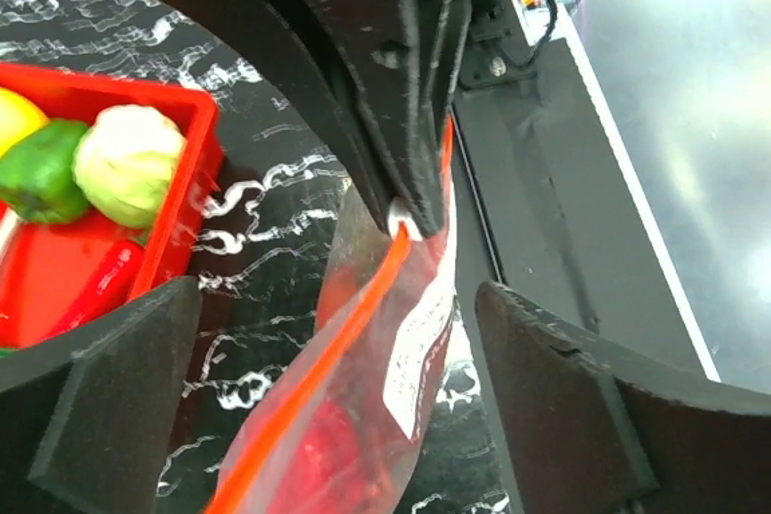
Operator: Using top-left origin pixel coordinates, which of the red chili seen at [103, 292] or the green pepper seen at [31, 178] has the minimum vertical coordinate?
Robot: the green pepper
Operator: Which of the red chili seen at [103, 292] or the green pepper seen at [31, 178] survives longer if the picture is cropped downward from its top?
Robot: the red chili
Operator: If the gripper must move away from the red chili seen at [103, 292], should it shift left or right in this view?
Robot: right
